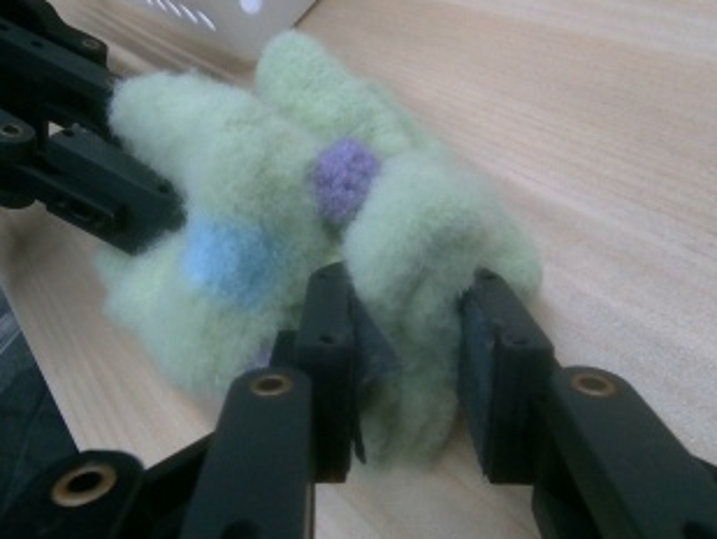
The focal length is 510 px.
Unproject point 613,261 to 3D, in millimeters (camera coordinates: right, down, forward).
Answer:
(58, -2, 114)

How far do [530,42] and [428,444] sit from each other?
123mm

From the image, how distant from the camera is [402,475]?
0.108m

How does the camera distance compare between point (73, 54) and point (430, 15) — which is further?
point (430, 15)

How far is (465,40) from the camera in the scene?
16.4 centimetres

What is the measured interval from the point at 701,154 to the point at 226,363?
4.58 inches

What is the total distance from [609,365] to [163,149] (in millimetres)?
107

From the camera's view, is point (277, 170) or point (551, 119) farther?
point (551, 119)

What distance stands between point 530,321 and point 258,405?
43mm

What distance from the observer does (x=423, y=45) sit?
0.171 metres

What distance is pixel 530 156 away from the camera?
0.444ft

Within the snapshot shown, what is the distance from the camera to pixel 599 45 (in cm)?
14.2

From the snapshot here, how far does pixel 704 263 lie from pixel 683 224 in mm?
10

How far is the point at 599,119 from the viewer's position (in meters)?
0.132

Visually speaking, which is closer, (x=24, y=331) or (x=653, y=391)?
(x=653, y=391)

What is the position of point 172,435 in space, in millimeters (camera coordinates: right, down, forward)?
(-53, 47, 142)

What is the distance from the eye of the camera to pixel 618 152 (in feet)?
0.412

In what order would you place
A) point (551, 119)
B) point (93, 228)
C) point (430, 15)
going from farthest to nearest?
point (430, 15) > point (551, 119) > point (93, 228)

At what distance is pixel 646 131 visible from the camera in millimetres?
125

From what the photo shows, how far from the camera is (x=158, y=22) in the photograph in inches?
10.27

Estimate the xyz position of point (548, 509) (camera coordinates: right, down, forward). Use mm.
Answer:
(26, 32, 68)

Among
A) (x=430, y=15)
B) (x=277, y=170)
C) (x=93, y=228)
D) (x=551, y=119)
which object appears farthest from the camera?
(x=430, y=15)

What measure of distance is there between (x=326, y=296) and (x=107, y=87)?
0.114 metres
